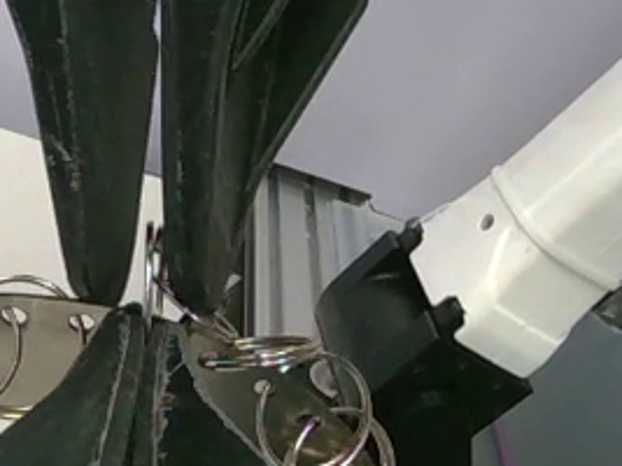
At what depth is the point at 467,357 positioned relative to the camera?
37.8 cm

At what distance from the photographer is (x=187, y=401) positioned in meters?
0.104

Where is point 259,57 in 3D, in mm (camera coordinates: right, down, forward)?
(-9, -31, 164)

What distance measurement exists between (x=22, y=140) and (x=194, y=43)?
0.518 metres

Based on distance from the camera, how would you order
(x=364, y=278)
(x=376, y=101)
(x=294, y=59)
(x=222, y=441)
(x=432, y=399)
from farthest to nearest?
(x=376, y=101)
(x=364, y=278)
(x=432, y=399)
(x=294, y=59)
(x=222, y=441)

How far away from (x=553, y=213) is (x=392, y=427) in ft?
0.353

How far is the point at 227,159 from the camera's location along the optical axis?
0.144 metres

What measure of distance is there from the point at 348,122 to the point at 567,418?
10.01 inches

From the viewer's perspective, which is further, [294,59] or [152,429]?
[294,59]

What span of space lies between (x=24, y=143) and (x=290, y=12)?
1.575 feet

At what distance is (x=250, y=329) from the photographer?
0.563 meters

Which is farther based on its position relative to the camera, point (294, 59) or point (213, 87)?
point (294, 59)

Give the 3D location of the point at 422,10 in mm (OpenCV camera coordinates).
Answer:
(74, -152, 642)

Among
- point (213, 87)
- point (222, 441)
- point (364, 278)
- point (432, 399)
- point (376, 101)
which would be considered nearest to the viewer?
point (222, 441)

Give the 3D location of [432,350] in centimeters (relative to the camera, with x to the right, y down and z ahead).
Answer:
(4.7, 4.6, 37.3)

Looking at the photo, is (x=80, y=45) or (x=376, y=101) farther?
(x=376, y=101)

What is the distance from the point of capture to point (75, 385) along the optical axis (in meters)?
0.108

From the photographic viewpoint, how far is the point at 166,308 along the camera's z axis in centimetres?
16.0

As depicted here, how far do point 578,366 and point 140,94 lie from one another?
22.86 inches

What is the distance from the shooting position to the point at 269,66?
0.169 m

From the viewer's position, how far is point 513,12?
2.120ft

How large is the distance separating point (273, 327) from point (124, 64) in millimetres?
432

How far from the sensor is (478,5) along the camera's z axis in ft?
2.107
